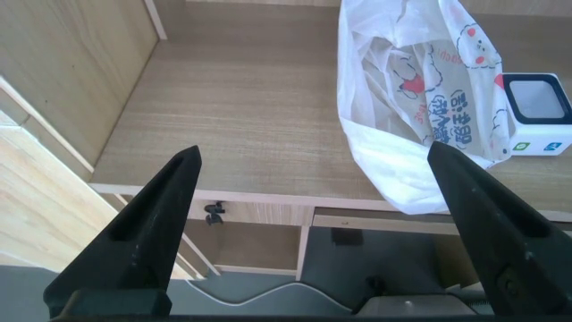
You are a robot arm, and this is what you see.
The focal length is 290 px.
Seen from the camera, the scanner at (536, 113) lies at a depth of 41.1 centimeters.
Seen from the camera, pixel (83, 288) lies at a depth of 6.8 centimeters.
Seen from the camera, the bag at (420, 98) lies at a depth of 49.8 centimeters.
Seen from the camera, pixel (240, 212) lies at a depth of 48.8 centimeters.
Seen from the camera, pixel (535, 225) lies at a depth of 8.3 centimeters.
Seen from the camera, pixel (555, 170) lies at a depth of 43.0 centimeters.
